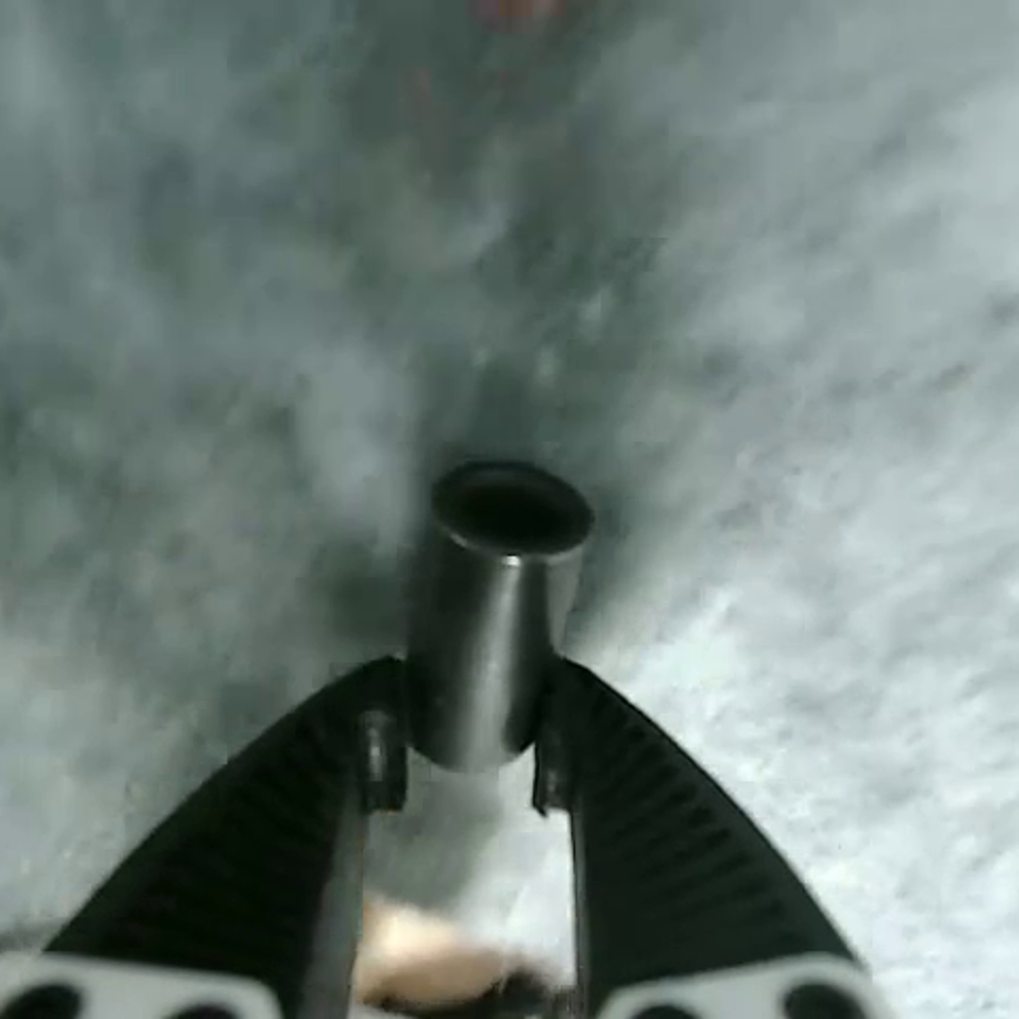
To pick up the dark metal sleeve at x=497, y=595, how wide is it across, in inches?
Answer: about 0.7 inches
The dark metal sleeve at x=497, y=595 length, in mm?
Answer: about 38 millimetres
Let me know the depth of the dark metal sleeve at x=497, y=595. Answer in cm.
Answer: about 9.8 centimetres
